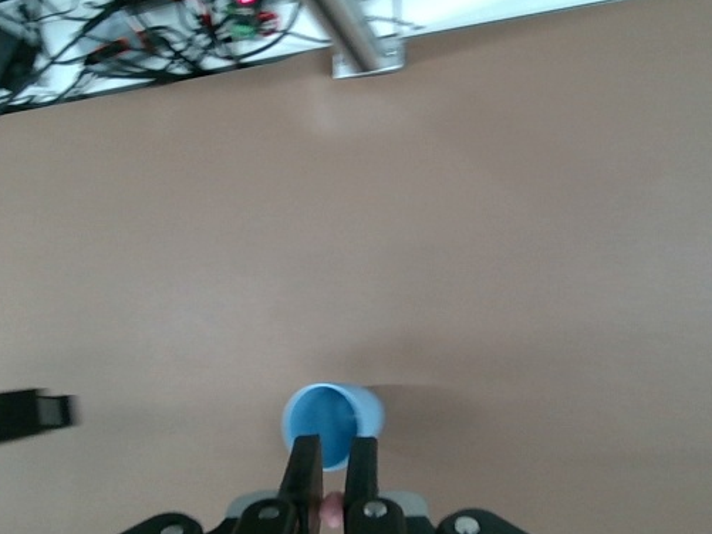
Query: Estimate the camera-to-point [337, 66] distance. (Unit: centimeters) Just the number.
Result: 65.3
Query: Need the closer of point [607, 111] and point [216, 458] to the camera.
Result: point [607, 111]
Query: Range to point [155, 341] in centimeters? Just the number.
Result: 68.9
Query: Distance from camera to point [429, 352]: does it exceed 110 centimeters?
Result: No.
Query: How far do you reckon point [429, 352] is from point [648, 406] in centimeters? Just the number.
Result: 21.3
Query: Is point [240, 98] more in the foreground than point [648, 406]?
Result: No.
